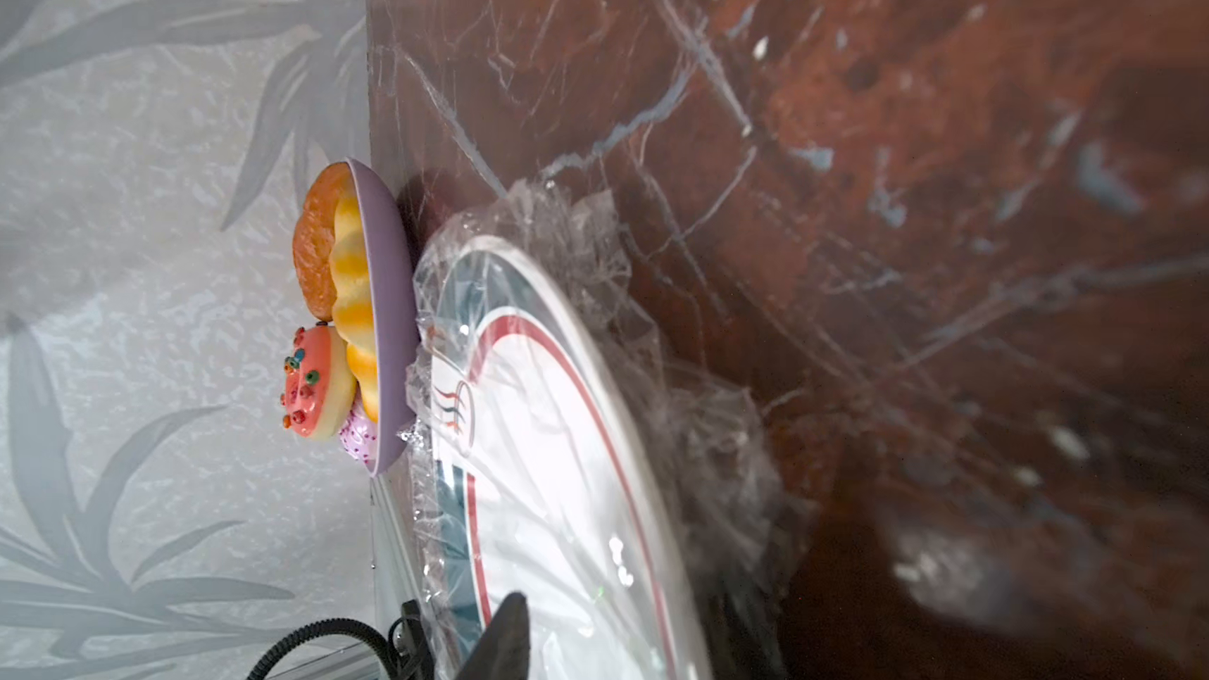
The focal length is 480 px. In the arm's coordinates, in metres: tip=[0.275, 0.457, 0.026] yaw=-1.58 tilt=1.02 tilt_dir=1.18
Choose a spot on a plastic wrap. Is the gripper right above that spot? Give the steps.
Plastic wrap: at (554, 399)
Spot straight below the gripper: (680, 582)
Gap right in the image: about -0.034 m
Gap up in the image: about 0.034 m
Image right, in the arm's axes = (cos(yaw), sin(yaw)) = (cos(-1.58), sin(-1.58)) = (-0.009, -1.000)
Image up, in the arm's axes = (-sin(yaw), cos(yaw)) = (1.000, -0.009)
Move = gap right * image right + gap up * image up = -0.034 * (-0.009, -1.000) + 0.034 * (1.000, -0.009) = (0.034, 0.034) m
Goal = tip + move = (0.275, 0.457) + (0.034, 0.034) = (0.309, 0.491) m
Distance to move = sqrt(0.034^2 + 0.034^2) = 0.048 m
Lined up (within 0.02 m)? 0.048 >= 0.02, so no
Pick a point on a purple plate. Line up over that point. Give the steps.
Purple plate: at (385, 235)
Spot straight below the gripper: (680, 582)
Gap right in the image: about -0.217 m
Gap up in the image: about 0.080 m
Image right, in the arm's axes = (cos(yaw), sin(yaw)) = (cos(-1.58), sin(-1.58)) = (-0.009, -1.000)
Image up, in the arm's axes = (-sin(yaw), cos(yaw)) = (1.000, -0.009)
Move = gap right * image right + gap up * image up = -0.217 * (-0.009, -1.000) + 0.080 * (1.000, -0.009) = (0.082, 0.216) m
Goal = tip + move = (0.275, 0.457) + (0.082, 0.216) = (0.357, 0.673) m
Distance to move = sqrt(0.082^2 + 0.216^2) = 0.231 m
Lined up to begin with (within 0.02 m)? 0.231 >= 0.02, so no
